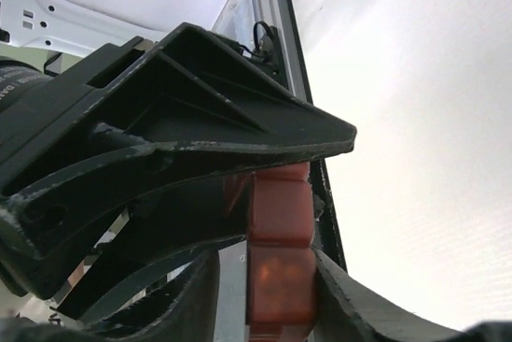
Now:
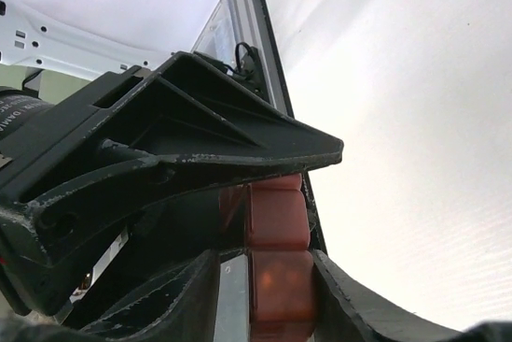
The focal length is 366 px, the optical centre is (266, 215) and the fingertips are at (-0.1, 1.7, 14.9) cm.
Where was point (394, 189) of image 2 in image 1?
[415, 181]
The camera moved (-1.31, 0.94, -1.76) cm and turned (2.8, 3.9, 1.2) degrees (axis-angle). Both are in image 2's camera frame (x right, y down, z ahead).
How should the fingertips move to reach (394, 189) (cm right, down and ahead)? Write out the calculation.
Same point in image 1: (415, 181)
Lens distortion: small
Corrected for the turn = (415, 181) rotated by (-2.8, -3.9, -1.2) degrees = (386, 197)
Parallax in x = 386 - 394 = -8 px, too small to triangulate
Depth by eye ≈ 35.9 cm
Right of the camera = (x - centre x) · depth / focal length = (394 - 266) · 35.9 / 366 = 12.6 cm
Down from the camera = (y - centre y) · depth / focal length = (189 - 215) · 35.9 / 366 = -2.6 cm
Offset = (right, down, depth) - fingertips = (12.6, -2.6, 35.9) - (-0.1, 1.7, 14.9) = (12.7, -4.3, 21.0) cm
Between the fingers? no
